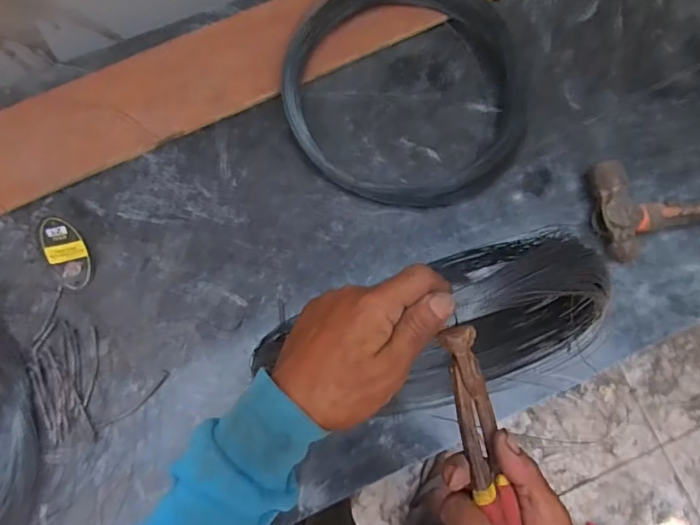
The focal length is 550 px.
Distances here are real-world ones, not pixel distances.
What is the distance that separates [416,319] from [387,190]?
32.6 cm

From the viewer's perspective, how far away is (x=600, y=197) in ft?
2.040

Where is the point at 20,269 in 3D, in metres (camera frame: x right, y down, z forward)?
(-0.377, 0.007, 0.628)

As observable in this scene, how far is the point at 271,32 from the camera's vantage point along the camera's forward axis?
69.4 cm

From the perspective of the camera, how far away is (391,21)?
69.9 centimetres

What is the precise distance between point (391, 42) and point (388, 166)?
168mm

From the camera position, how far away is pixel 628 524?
50.83 inches

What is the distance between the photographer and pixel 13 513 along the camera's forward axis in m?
0.556

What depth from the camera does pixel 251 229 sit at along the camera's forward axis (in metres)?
0.647

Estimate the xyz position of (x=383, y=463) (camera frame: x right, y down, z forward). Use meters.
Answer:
(0.035, 0.213, 0.589)

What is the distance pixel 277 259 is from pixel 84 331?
0.227 meters

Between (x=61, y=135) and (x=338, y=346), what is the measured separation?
51.3 centimetres

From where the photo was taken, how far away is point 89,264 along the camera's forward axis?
0.621m

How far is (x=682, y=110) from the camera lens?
674 millimetres

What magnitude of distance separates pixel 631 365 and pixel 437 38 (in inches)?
40.91

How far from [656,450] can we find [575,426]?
0.198m

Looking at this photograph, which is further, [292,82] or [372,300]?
[292,82]

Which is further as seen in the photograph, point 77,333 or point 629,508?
point 629,508

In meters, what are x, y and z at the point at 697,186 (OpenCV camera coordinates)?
(0.412, -0.090, 0.655)

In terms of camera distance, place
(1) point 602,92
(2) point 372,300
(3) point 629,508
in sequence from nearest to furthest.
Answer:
(2) point 372,300 → (1) point 602,92 → (3) point 629,508

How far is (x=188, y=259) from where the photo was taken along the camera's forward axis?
637 mm

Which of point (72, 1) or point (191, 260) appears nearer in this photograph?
point (191, 260)

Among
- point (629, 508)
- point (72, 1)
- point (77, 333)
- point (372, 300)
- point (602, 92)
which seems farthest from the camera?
point (629, 508)
